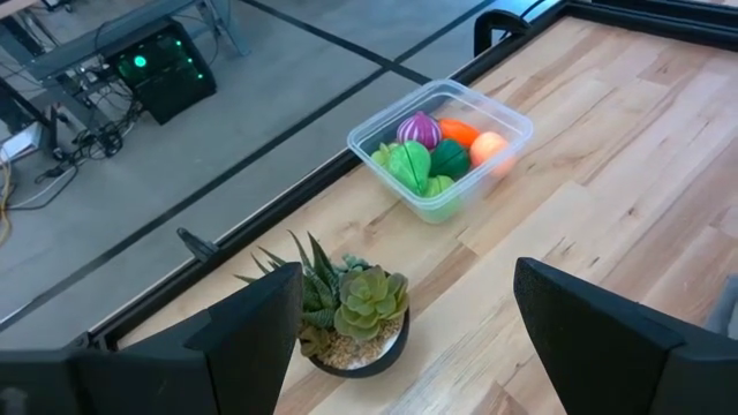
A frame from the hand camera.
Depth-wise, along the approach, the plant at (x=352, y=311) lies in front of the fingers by 16.9 cm.
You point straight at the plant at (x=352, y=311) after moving 2.8 cm left and 13.1 cm down.
